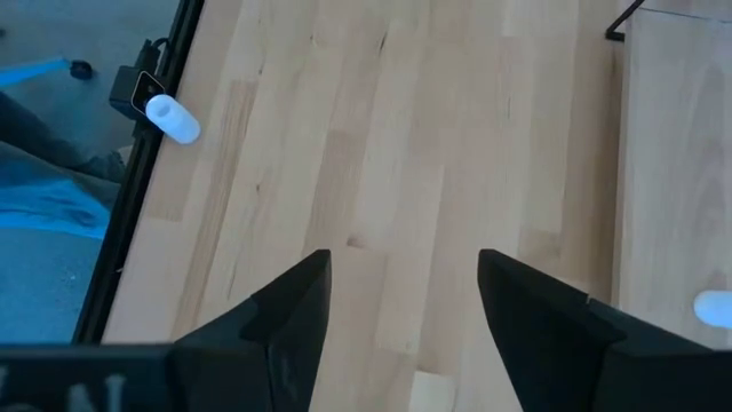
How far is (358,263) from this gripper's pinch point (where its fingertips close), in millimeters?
303

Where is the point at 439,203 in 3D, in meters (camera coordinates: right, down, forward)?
(0.085, 0.001, 0.423)

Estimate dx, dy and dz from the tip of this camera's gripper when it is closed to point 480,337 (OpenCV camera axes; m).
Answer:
(0.113, 0.126, 0.286)

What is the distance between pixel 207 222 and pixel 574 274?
16.29 inches

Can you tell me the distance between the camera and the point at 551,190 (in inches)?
16.82

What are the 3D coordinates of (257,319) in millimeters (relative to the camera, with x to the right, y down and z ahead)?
(-19, 21, 65)

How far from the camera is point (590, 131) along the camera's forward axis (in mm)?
443

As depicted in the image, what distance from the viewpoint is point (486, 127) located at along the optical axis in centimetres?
44.1

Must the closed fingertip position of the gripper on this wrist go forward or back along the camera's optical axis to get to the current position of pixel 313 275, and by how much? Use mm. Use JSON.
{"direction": "back", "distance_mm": 21}

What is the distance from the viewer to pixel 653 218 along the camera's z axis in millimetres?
377

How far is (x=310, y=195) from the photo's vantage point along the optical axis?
0.422 m

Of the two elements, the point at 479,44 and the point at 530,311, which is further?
the point at 479,44

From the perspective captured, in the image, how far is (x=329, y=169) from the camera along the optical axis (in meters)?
0.428

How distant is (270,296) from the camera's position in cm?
7.3

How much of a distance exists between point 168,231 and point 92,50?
4.521 feet

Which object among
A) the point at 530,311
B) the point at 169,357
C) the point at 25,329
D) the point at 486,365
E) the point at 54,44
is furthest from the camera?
the point at 54,44

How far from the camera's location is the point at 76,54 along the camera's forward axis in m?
1.363

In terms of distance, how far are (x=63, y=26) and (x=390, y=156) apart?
162.6 centimetres

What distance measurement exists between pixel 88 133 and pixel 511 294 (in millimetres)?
1608

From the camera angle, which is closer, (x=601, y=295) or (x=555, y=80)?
(x=601, y=295)

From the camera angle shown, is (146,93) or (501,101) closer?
(146,93)

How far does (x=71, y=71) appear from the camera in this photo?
1.320 meters

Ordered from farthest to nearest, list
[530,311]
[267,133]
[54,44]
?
[54,44]
[267,133]
[530,311]

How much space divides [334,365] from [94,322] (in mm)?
260

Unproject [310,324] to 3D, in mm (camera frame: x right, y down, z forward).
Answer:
(-13, 29, 87)

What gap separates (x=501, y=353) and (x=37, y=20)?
195.9 cm

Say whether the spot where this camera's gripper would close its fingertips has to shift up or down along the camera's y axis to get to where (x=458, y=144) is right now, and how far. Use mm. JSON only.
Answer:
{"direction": "up", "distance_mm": 86}
